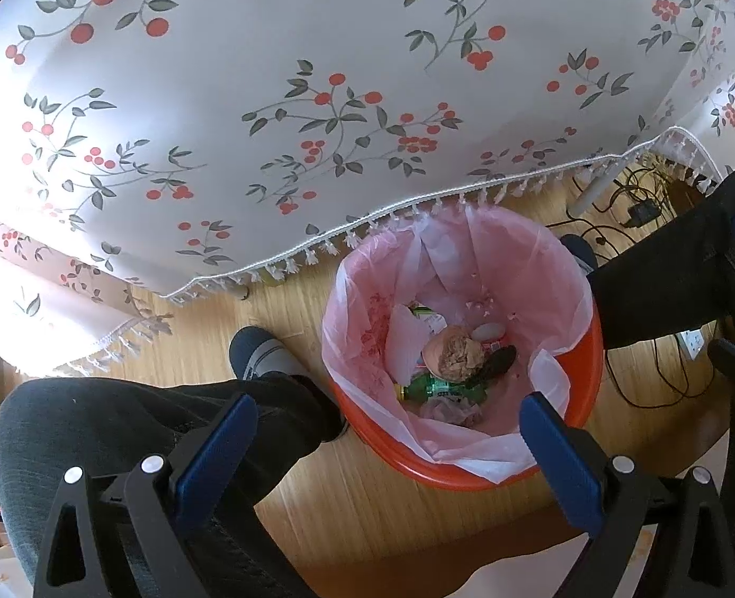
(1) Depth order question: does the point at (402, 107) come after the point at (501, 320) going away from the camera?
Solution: no
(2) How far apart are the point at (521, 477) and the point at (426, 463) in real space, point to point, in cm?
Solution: 9.8 centimetres
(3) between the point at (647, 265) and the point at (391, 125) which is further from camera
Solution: the point at (647, 265)
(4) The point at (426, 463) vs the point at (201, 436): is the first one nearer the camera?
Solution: no
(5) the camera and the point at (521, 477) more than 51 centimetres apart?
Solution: no
